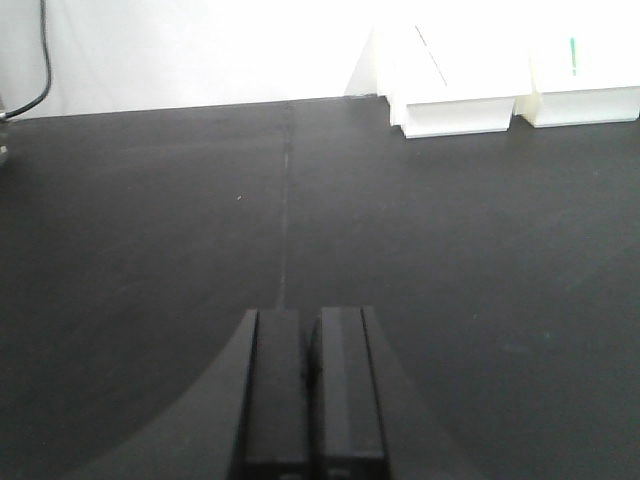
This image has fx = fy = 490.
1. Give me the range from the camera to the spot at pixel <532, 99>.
628 mm
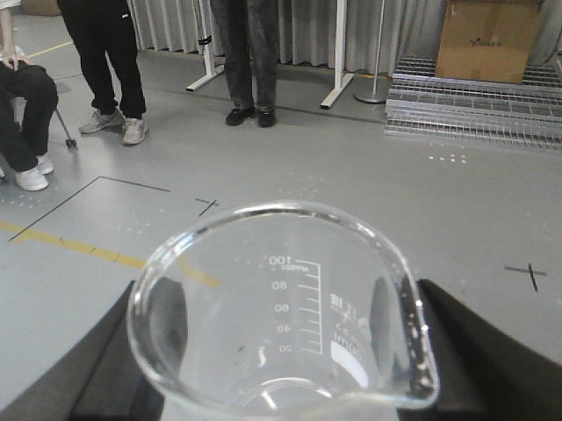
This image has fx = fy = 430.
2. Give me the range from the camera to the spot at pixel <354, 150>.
2400 mm
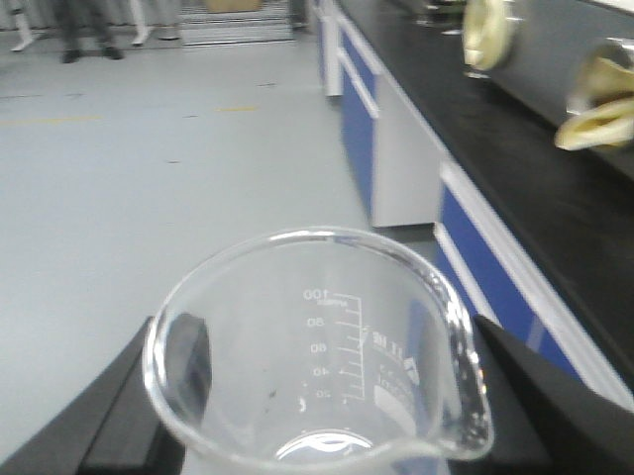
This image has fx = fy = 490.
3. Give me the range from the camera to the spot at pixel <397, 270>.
121 mm
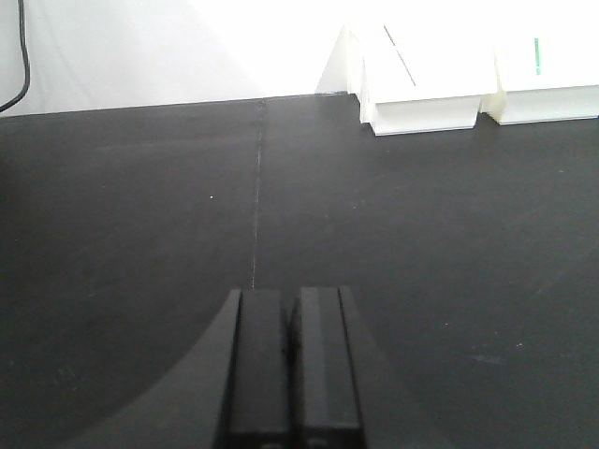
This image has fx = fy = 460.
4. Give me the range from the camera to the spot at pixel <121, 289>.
372 mm
